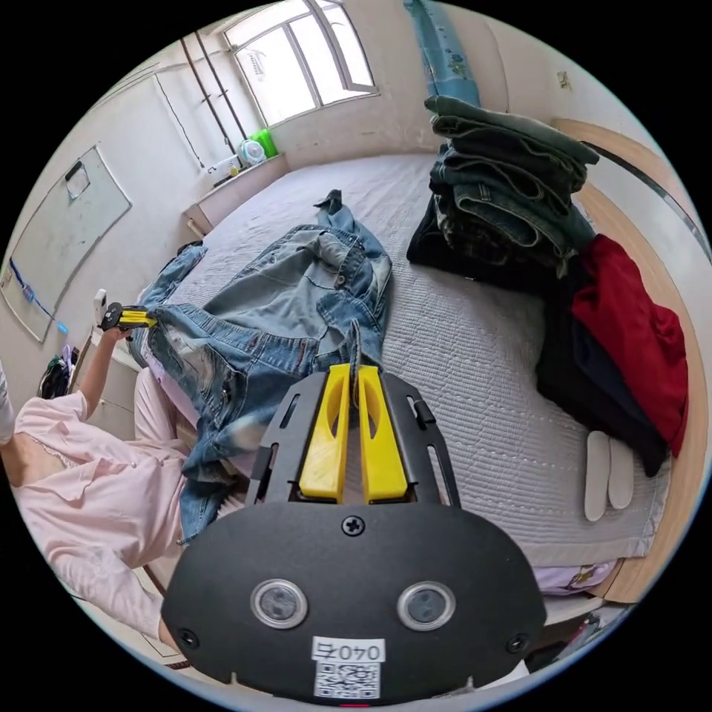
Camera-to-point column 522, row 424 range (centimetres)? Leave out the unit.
24.2
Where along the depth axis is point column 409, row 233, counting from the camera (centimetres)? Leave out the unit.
51.4
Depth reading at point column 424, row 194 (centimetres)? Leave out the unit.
64.2
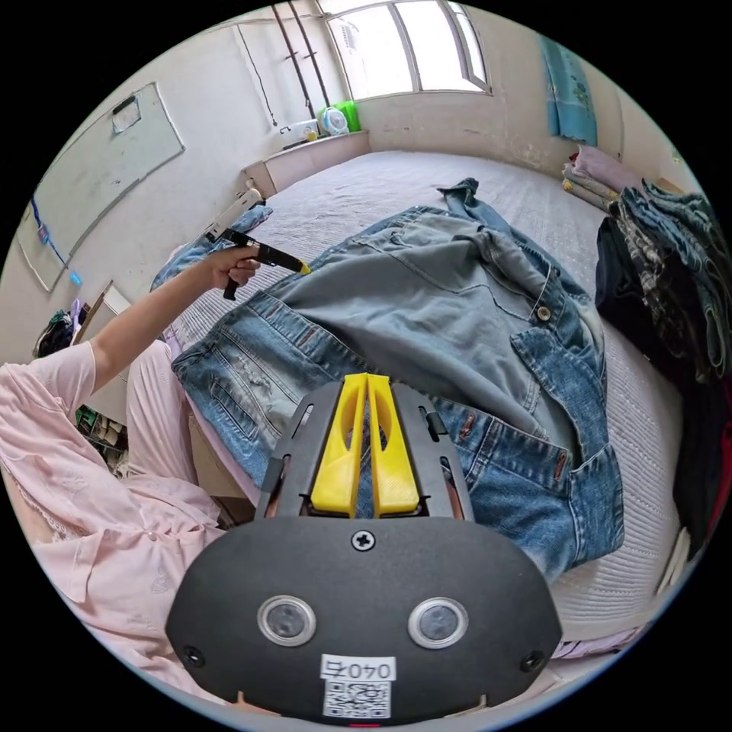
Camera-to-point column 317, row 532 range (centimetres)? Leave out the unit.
4.5
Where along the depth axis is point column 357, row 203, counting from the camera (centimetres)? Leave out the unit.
58.6
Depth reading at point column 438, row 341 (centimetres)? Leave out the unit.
25.1
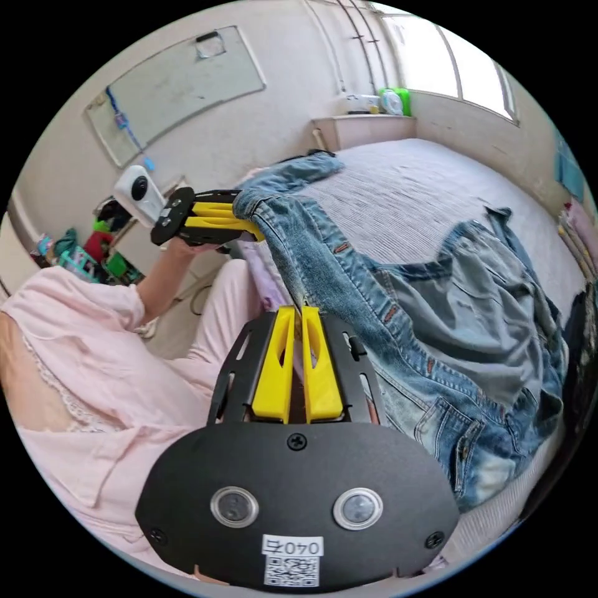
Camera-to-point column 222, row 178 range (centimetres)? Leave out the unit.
110.9
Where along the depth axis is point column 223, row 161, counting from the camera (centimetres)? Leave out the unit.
102.0
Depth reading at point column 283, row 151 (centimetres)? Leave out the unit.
115.2
